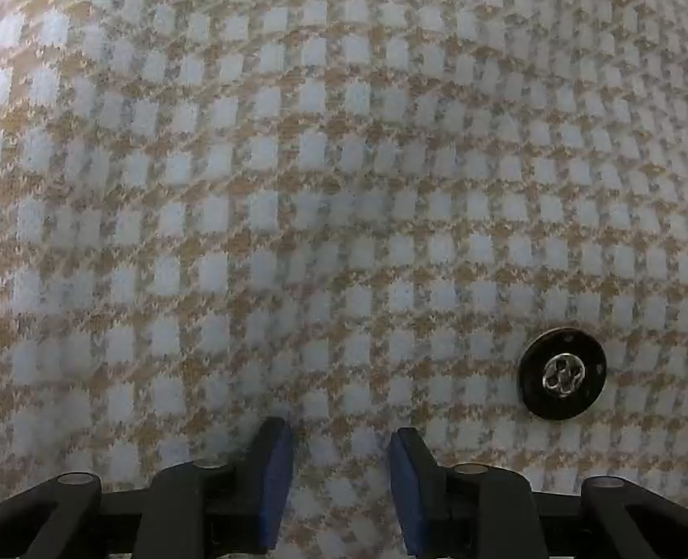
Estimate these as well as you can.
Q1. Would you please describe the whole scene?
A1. A brown-and-white checked fabric fills the view, with gentle folds and slightly dim lighting. A round, dark button with a metallic-looking center sits on the right side. Two dark gripper fingers reach in from the bottom edge.

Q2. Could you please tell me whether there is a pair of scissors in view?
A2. No, there aren't any scissors in view.

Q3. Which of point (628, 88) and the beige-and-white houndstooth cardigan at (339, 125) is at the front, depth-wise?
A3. The beige-and-white houndstooth cardigan at (339, 125)

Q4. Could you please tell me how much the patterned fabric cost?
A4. Sorry, I can't tell from the photo.

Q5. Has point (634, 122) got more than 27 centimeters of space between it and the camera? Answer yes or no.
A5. No

